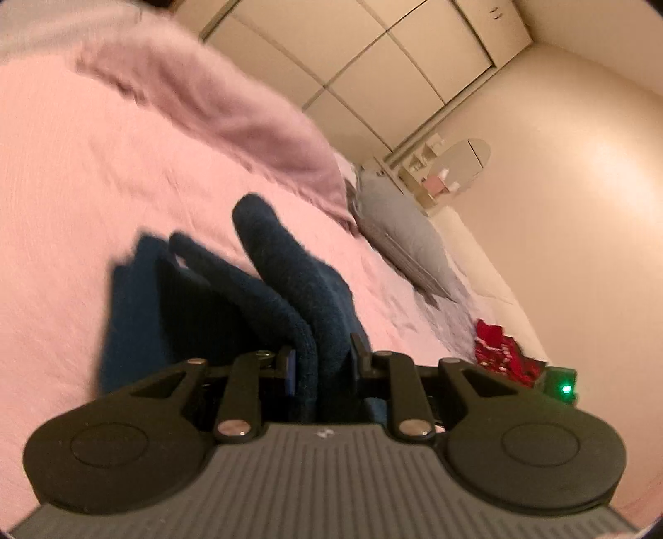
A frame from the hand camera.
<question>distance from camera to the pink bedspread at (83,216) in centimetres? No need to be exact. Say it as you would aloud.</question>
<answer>twenty-one centimetres</answer>
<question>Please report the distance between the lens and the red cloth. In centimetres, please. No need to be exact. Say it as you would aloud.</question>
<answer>eighty-six centimetres</answer>
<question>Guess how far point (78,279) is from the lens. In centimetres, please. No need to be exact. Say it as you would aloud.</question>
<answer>eighteen centimetres</answer>
